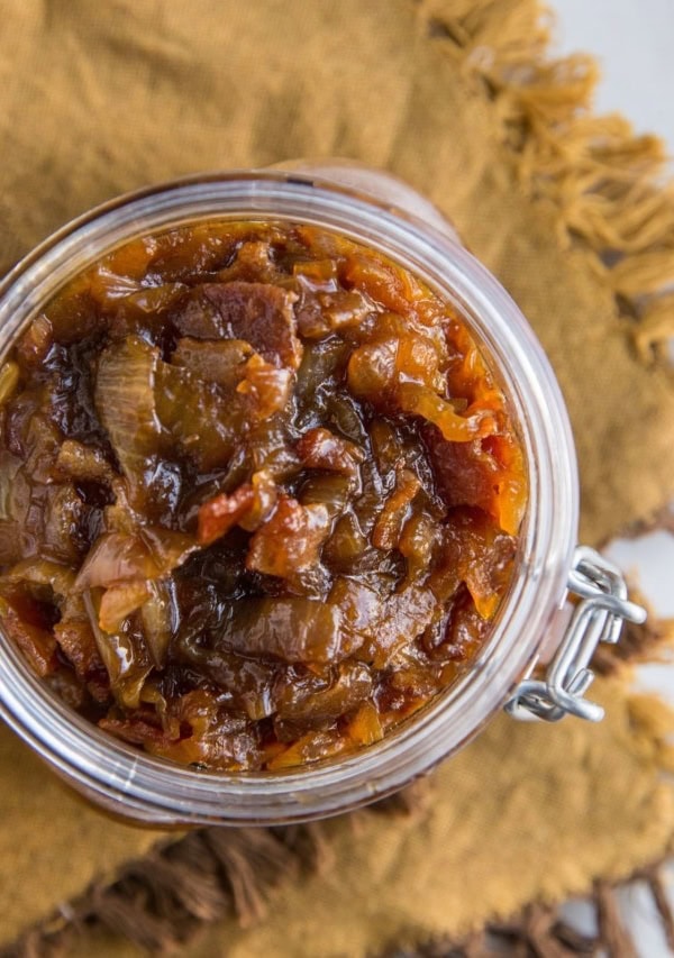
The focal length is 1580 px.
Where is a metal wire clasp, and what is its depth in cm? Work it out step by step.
Location: (579, 642)
Edges: (547, 721), (612, 564)
Span in the image = sqrt((612 - 547)^2 + (721 - 564)^2) = 170 px
Actual span: about 3.0 cm
Distance = focal length * actual span / span in the image = 1580 * 3.0 / 170 = 27.9 cm
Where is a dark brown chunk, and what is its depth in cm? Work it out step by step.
Location: (243, 318)
Edges: (179, 301), (295, 332)
Span in the image = sqrt((295 - 179)^2 + (332 - 301)^2) = 120 px
Actual span: about 1.9 cm
Distance = focal length * actual span / span in the image = 1580 * 1.9 / 120 = 25.0 cm
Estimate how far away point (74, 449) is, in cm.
24.5
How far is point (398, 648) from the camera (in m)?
0.252
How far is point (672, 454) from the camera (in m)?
0.336
